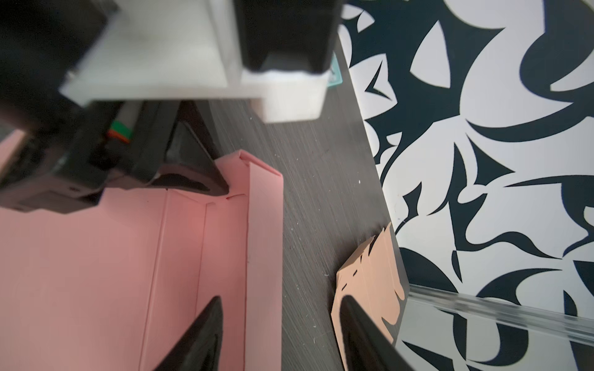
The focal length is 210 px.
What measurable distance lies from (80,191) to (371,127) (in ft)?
1.885

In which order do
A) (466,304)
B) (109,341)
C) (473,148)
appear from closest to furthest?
(109,341)
(473,148)
(466,304)

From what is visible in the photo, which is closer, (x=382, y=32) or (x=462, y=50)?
(x=462, y=50)

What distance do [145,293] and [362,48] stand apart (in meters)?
0.573

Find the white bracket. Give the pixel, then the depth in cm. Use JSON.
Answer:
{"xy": [199, 54], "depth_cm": 6.6}

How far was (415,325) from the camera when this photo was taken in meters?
0.599

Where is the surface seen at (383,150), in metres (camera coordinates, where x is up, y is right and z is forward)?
(0.091, 0.264, 0.548)

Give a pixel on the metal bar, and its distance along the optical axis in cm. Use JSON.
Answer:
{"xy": [498, 308], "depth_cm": 53.3}

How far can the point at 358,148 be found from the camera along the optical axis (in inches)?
18.60

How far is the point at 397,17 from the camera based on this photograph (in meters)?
0.423

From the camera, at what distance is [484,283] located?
54.4cm

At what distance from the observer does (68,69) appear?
68 mm

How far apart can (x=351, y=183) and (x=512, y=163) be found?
12.63 inches

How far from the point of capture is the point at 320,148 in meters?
0.365

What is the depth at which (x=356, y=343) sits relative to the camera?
7.6 cm

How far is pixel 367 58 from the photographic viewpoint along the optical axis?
482 millimetres

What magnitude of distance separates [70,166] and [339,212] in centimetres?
37.0

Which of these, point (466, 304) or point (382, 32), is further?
point (466, 304)

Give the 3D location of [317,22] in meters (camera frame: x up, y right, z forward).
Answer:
(0.043, 0.009, 0.058)
